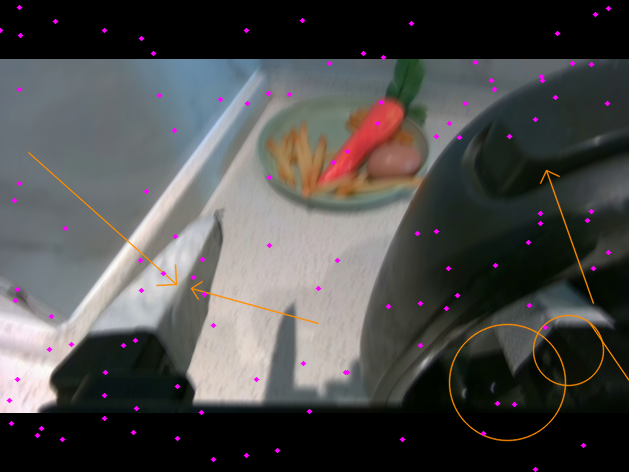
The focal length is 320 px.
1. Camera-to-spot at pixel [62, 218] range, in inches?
7.8 in
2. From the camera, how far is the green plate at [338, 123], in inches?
16.8 in
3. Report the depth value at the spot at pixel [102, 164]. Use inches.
8.7 in
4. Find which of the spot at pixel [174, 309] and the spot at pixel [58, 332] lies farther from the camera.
The spot at pixel [58, 332]
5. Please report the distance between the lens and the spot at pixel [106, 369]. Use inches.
2.7 in
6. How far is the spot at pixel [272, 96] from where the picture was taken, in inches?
19.0 in
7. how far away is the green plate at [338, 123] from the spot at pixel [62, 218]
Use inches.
13.1 in
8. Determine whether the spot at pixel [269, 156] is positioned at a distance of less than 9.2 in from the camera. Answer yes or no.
No
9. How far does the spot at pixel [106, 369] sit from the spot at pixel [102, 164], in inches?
8.0 in
